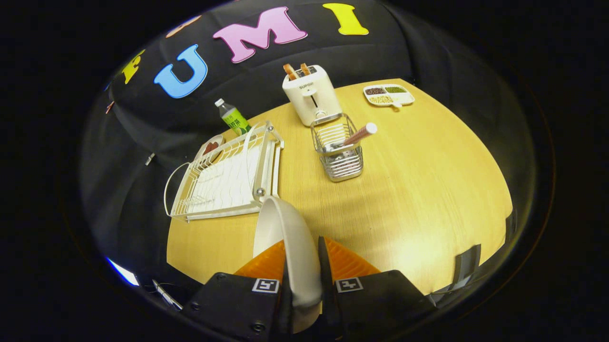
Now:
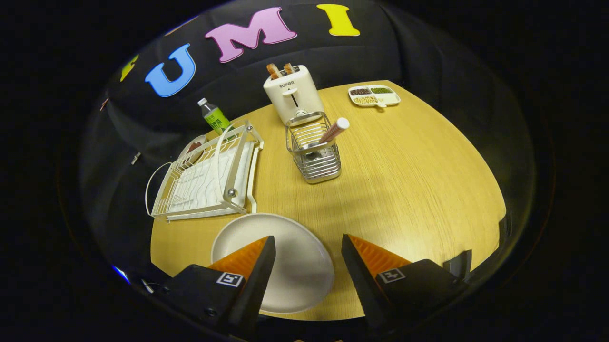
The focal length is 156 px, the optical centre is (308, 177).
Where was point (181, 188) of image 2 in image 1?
[200, 188]
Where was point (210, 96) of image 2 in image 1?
[224, 96]
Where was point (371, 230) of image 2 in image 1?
[391, 224]
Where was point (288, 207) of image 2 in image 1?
[313, 204]
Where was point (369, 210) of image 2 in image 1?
[390, 205]
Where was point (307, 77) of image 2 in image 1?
[325, 78]
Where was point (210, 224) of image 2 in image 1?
[233, 223]
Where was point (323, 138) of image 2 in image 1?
[349, 140]
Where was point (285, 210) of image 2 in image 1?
[310, 207]
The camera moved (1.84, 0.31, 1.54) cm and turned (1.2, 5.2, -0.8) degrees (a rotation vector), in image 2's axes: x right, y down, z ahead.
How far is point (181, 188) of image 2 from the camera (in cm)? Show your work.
Match in image 1: (200, 188)
Lens distortion: too large to triangulate
Depth ≈ 41.7 cm
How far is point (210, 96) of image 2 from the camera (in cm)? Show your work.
Match in image 1: (224, 96)
Lens distortion: too large to triangulate
Depth ≈ 51.8 cm
